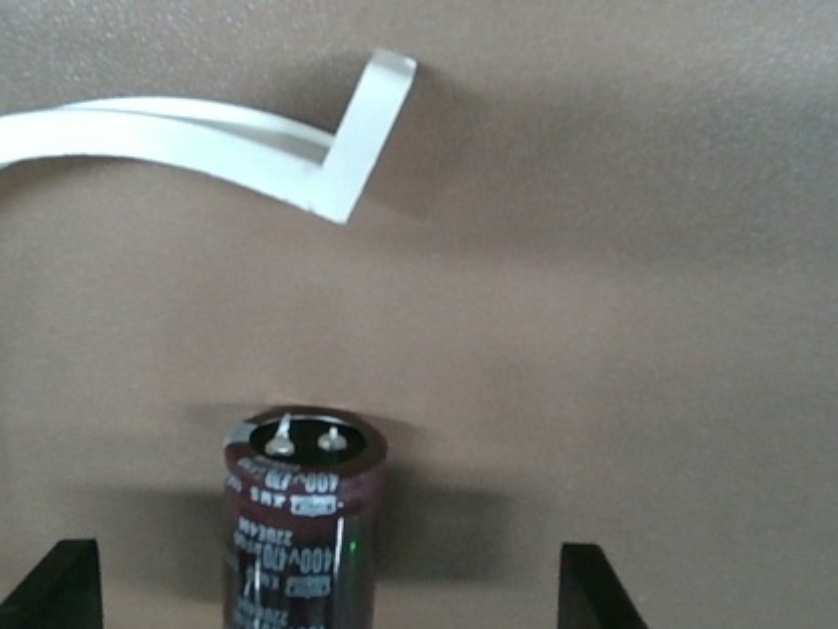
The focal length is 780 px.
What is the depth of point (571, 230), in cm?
14.7
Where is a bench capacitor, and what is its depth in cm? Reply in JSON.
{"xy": [304, 557], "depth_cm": 13.7}
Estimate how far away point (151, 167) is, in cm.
14.8
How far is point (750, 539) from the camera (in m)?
0.163
